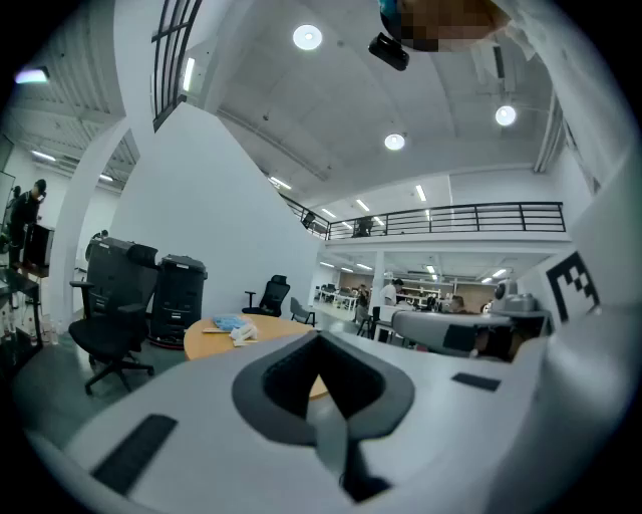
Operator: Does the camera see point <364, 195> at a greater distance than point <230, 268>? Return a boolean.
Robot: True
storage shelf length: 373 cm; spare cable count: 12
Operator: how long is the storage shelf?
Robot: the storage shelf is 373 cm long.
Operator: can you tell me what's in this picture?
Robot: it's a fisheye view of a big white open office or workshop with a mezzanine railing, black office chairs, a light wood table with some stuff on it, and people in the background.
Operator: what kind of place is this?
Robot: an indoor open-plan office or workshop
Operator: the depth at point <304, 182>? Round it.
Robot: That's 21 feet.
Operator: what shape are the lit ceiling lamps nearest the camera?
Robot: they're round.
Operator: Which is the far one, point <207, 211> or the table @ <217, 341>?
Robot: It's point <207, 211>.
